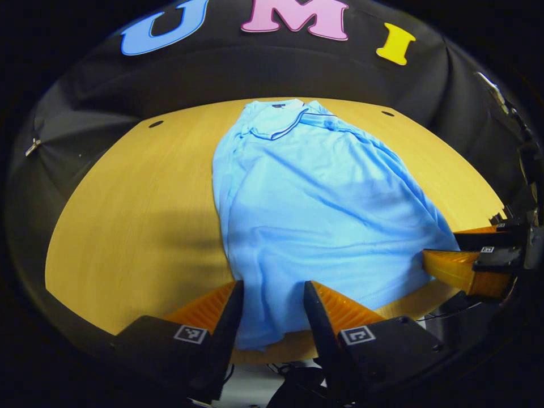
### Which is nearer in depth, the light wood-grain worktop at [141, 215] or the spot at [224, 250]?
For the light wood-grain worktop at [141, 215] versus the spot at [224, 250], closer to the camera is the spot at [224, 250].

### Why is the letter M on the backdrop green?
The letter M isn't green; it's pink.

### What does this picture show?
A fisheye view shows a light blue garment lying on a wooden table, with black and orange grippers reaching in and large colorful letters on a dark backdrop behind it.

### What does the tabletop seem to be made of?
It seems to be made of wood or a wood-look laminate.

